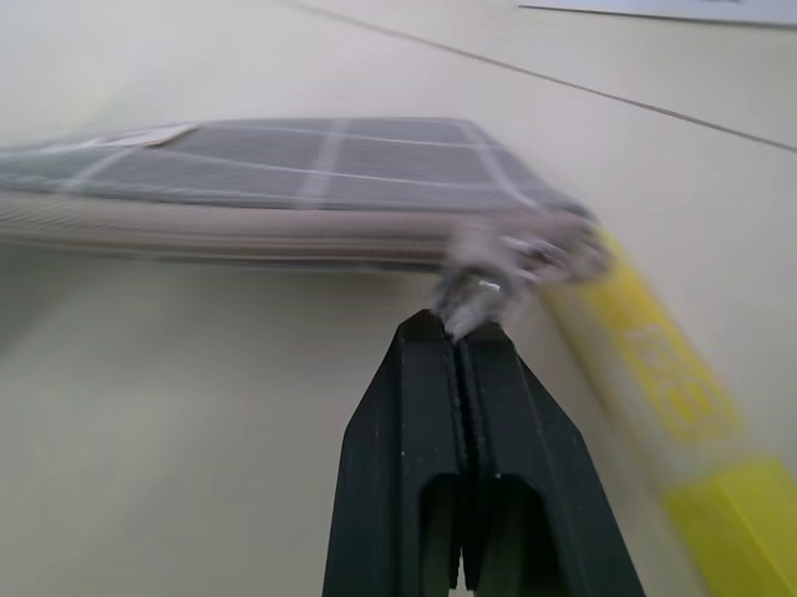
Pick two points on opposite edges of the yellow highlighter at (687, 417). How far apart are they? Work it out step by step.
Actual size: about 2.4 cm
Opposite edges: (636, 447), (727, 395)
Size in the image = sqrt((727 - 636)^2 + (447 - 395)^2) = 105 px
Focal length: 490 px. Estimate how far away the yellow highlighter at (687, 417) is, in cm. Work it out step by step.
Distance = focal length * actual size / size in the image = 490 * 2.4 / 105 = 11.2 cm
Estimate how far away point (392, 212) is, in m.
0.085
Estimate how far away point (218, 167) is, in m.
0.109
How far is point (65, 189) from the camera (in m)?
0.091
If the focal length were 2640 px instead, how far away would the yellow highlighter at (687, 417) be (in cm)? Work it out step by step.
Distance = focal length * actual size / size in the image = 2640 * 2.4 / 105 = 60.3 cm
